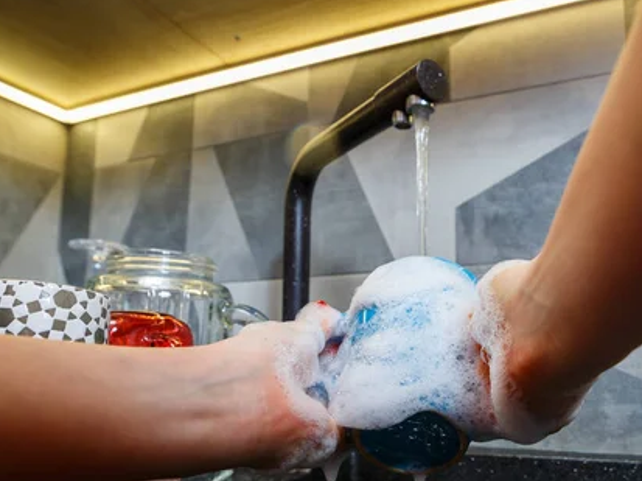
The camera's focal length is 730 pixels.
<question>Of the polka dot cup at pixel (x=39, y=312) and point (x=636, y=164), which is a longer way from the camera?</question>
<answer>polka dot cup at pixel (x=39, y=312)</answer>
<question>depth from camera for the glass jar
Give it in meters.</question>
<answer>0.729</answer>
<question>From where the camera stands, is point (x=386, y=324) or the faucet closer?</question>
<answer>point (x=386, y=324)</answer>
